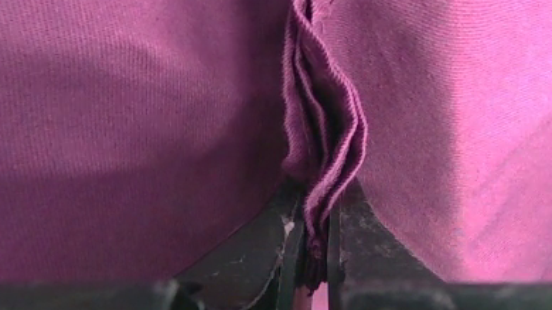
The lateral move that lines the hand up with the drape located at (72, 17) is 41 mm left.
